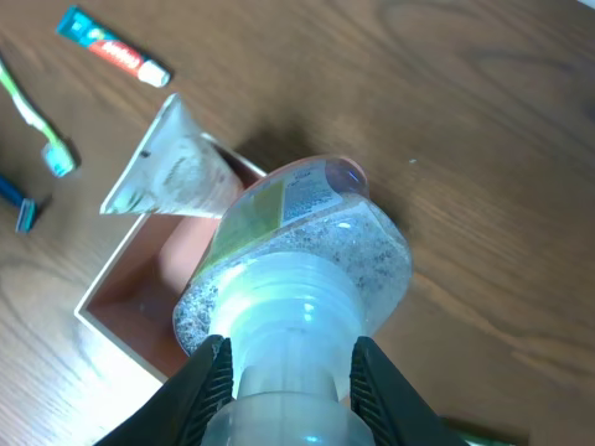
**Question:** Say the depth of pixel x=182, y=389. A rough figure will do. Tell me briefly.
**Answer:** Roughly 7 centimeters.

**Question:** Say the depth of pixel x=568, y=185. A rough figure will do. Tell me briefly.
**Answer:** Roughly 41 centimeters.

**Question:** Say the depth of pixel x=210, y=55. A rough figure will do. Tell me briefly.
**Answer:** Roughly 44 centimeters.

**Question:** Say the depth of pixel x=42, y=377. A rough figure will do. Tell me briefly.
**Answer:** Roughly 43 centimeters.

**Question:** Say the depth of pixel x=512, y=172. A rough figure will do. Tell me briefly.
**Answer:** Roughly 42 centimeters.

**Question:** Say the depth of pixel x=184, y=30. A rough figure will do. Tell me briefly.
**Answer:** Roughly 44 centimeters.

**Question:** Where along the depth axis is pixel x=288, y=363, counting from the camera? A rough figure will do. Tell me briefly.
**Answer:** Somewhere near 9 centimeters.

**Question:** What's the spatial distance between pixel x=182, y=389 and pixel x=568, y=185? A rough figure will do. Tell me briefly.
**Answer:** ~46 centimeters

